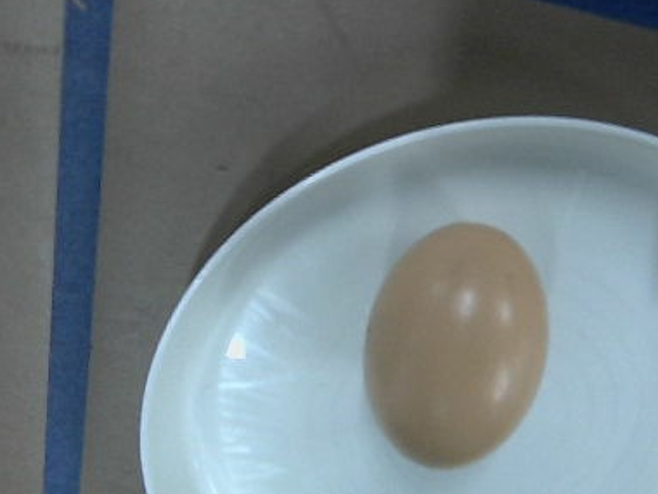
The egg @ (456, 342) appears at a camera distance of 204 millimeters.
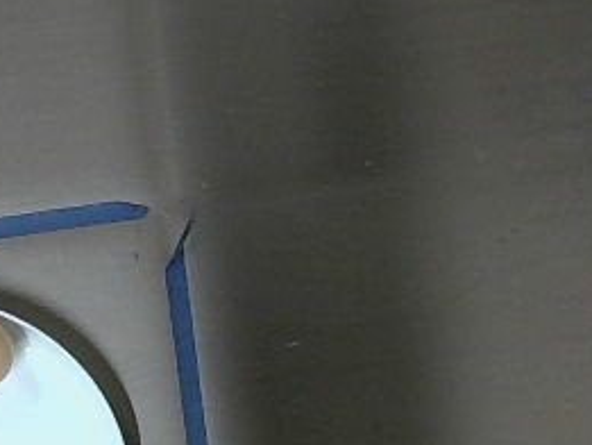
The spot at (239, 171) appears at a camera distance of 486 millimeters.
